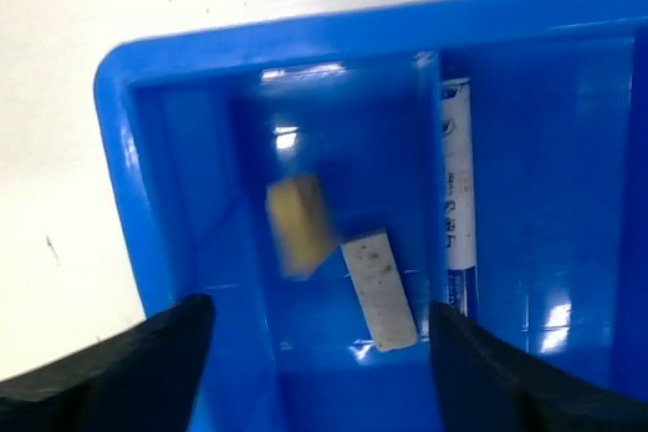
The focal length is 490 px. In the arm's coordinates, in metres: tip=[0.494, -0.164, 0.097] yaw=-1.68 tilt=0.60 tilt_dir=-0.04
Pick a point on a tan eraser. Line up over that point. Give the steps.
Tan eraser: at (295, 206)
Going straight down, the gripper lands at: (330, 250)
Error right in the image ≈ -0.013 m
Error up in the image ≈ 0.021 m
Image right, in the arm's axes = (cos(yaw), sin(yaw)) = (cos(-1.68), sin(-1.68)) = (-0.109, -0.994)
Image up, in the arm's axes = (-sin(yaw), cos(yaw)) = (0.994, -0.109)
Move = error right * image right + error up * image up = -0.013 * (-0.109, -0.994) + 0.021 * (0.994, -0.109) = (0.022, 0.011) m
New position = tip + move = (0.494, -0.164) + (0.022, 0.011) = (0.516, -0.153) m
Length of the move = sqrt(0.022^2 + 0.011^2) = 0.025 m
Lined up to begin with (within 0.02 m)? 0.025 >= 0.02, so no
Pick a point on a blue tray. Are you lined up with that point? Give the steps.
Blue tray: at (602, 107)
Going straight down, the gripper lands at: (330, 250)
Error right in the image ≈ 0.107 m
Error up in the image ≈ 0.060 m
Image right, in the arm's axes = (cos(yaw), sin(yaw)) = (cos(-1.68), sin(-1.68)) = (-0.109, -0.994)
Image up, in the arm's axes = (-sin(yaw), cos(yaw)) = (0.994, -0.109)
Move = error right * image right + error up * image up = 0.107 * (-0.109, -0.994) + 0.060 * (0.994, -0.109) = (0.048, -0.113) m
New position = tip + move = (0.494, -0.164) + (0.048, -0.113) = (0.542, -0.277) m
Length of the move = sqrt(0.048^2 + (-0.113)^2) = 0.123 m
Lined up (within 0.02 m)? 0.123 >= 0.02, so no
